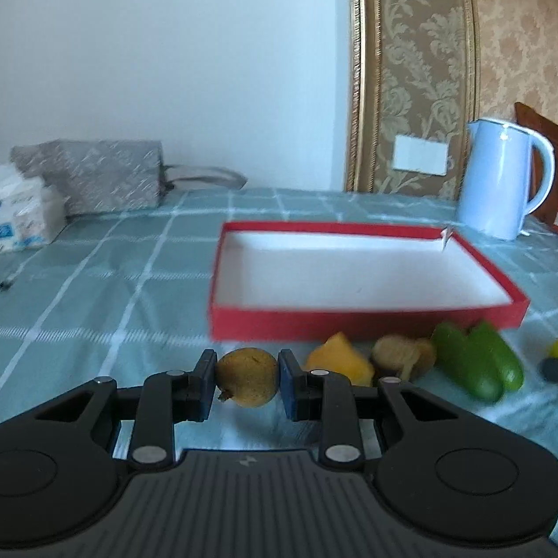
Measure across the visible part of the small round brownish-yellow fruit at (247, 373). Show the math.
True size ≈ 2.6 cm
Opposite edges: (247, 347), (247, 406)
Size in the image = 406 − 347 = 59 px
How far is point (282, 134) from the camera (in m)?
0.780
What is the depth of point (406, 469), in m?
0.051
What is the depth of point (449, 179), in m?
0.766
